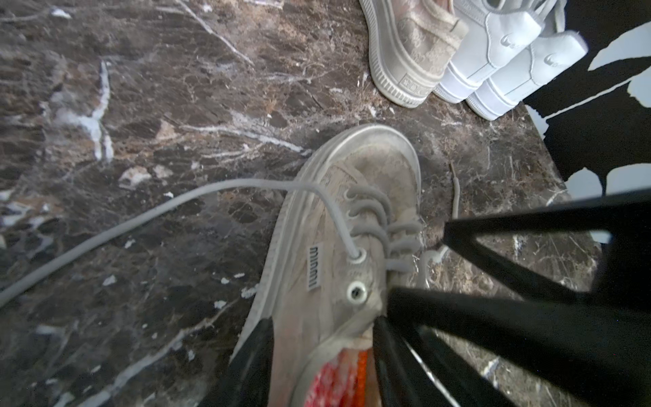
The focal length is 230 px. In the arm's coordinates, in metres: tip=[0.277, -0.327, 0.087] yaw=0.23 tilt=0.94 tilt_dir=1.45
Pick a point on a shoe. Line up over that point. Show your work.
Shoe: pixel (417, 33)
Where the gripper would land: (320, 326)
Gap right in the picture: about 0.108 m
Gap up in the picture: about 0.240 m
Picture right, in the arm's axes = (cos(yaw), sin(yaw)) = (cos(0.23), sin(0.23)) = (0.974, 0.228)
Picture up, in the arm's axes = (-sin(yaw), cos(yaw)) = (-0.228, 0.974)
Move = gap right * picture right + gap up * picture up = 0.108 * (0.974, 0.228) + 0.240 * (-0.228, 0.974) = (0.050, 0.258) m
Goal = tip + move = (0.277, -0.327) + (0.050, 0.258) = (0.327, -0.069) m
Length of the move = sqrt(0.050^2 + 0.258^2) = 0.263 m
Lined up already (within 0.02 m)? 0.263 >= 0.02, so no
